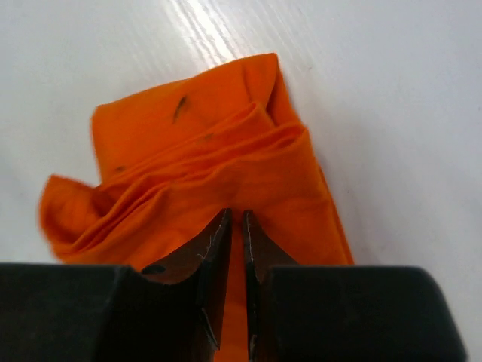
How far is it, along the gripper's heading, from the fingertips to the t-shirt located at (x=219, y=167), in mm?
10 mm
